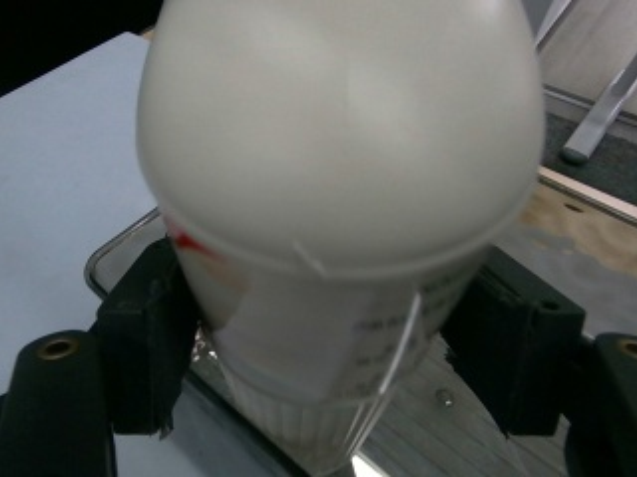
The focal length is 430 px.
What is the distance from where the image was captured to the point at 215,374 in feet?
0.409

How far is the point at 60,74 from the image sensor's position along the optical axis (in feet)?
1.145

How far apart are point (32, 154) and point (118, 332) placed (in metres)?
0.293

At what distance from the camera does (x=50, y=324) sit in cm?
21.5

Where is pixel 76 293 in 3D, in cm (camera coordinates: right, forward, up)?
(-13.4, 22.7, -3.0)

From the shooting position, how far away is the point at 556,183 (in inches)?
7.39

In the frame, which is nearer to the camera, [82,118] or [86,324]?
[86,324]

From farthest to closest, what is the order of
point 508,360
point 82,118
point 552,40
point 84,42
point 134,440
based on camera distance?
point 552,40, point 84,42, point 82,118, point 134,440, point 508,360

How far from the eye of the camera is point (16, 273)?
232mm

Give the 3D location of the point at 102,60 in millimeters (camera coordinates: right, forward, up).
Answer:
(-190, 363, 157)

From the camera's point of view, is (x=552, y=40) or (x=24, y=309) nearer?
(x=24, y=309)

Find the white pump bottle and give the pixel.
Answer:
[335,199]

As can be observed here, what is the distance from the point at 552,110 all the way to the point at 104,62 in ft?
4.481

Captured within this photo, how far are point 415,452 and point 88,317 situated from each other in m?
0.173

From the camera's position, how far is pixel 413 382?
0.209 metres

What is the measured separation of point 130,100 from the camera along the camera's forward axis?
332 mm

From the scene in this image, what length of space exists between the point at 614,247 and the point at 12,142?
0.371 metres

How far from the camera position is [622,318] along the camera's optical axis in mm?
210
